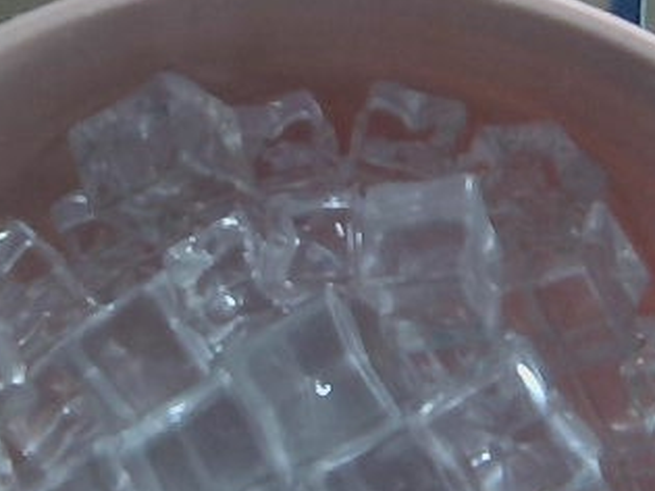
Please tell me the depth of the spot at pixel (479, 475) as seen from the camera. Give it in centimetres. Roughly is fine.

17 centimetres

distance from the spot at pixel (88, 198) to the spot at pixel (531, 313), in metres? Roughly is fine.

0.08 metres

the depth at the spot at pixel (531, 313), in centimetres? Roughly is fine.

18 centimetres

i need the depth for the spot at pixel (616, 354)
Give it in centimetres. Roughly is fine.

18 centimetres

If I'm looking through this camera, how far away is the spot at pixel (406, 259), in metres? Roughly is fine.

0.17 metres

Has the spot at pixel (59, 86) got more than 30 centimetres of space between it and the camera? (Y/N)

N

